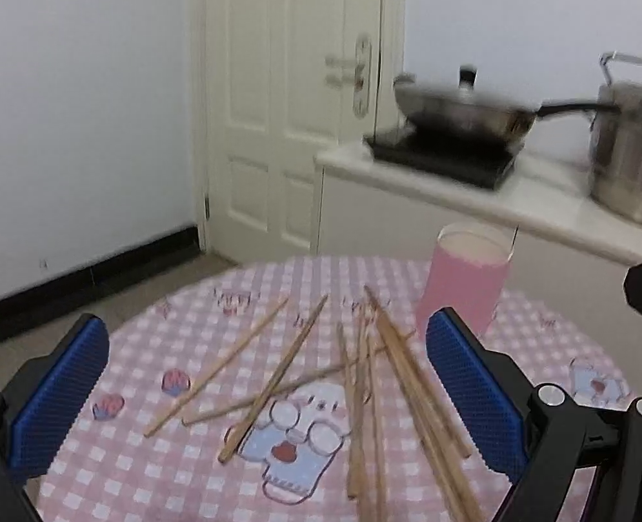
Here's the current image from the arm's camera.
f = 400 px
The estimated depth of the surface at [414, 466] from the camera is 28.2 cm.
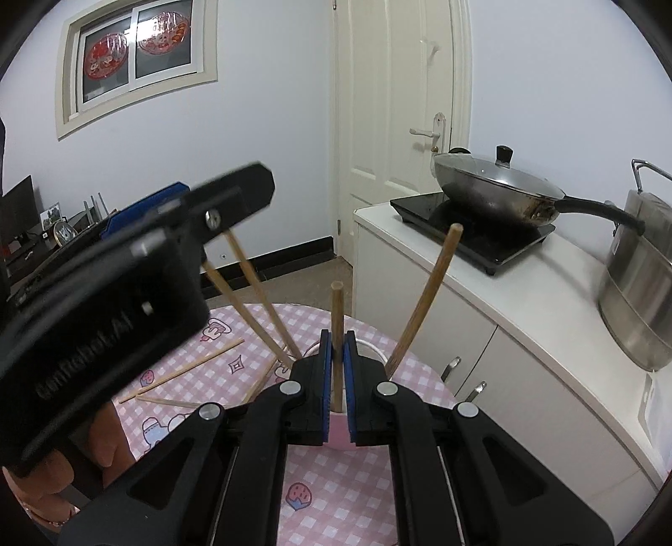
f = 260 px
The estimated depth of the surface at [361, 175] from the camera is 137.0 cm.
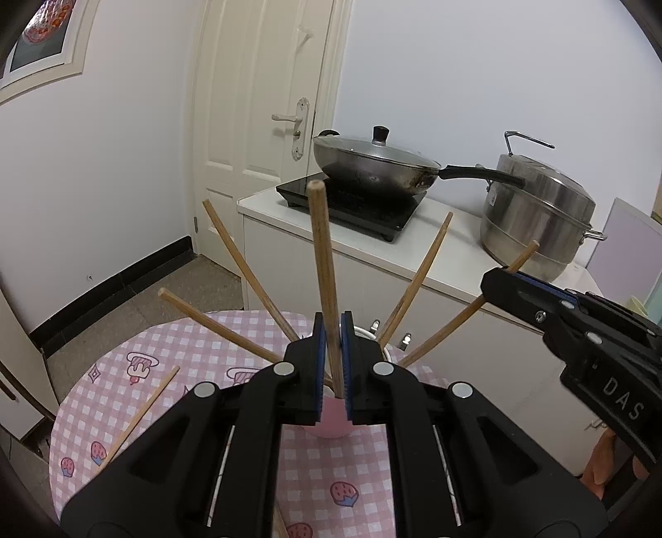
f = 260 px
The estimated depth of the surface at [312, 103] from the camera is 84.4 cm.
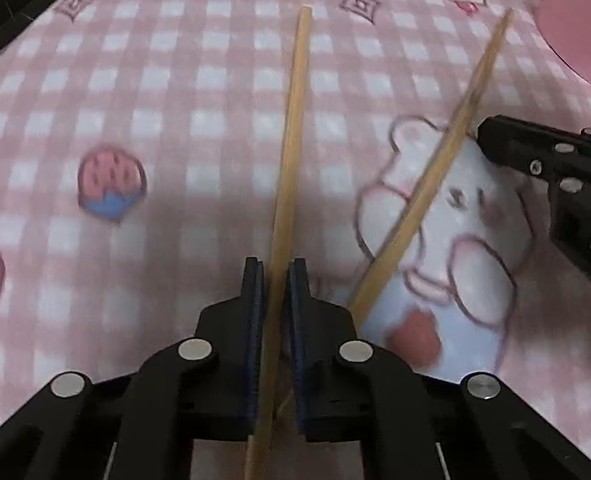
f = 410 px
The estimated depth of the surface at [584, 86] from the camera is 19.3 cm.
